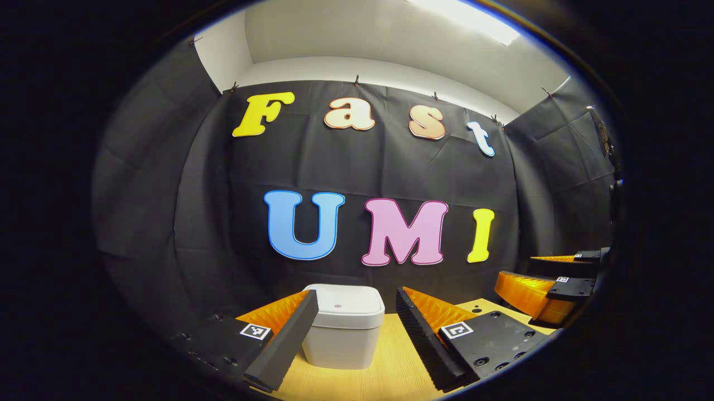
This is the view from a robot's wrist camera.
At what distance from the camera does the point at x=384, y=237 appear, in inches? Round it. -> In camera coordinates, the point at x=384, y=237 has a depth of 28 inches.
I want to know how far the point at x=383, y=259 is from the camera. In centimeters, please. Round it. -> Looking through the camera, the point at x=383, y=259 is about 70 centimeters away.
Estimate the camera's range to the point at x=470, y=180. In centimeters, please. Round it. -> Looking through the camera, the point at x=470, y=180 is about 73 centimeters away.
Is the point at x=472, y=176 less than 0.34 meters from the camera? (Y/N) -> N.
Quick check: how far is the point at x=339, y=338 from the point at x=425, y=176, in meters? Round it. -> Between the point at x=339, y=338 and the point at x=425, y=176, the distance is 0.73 meters.
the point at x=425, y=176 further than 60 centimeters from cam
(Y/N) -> Y.
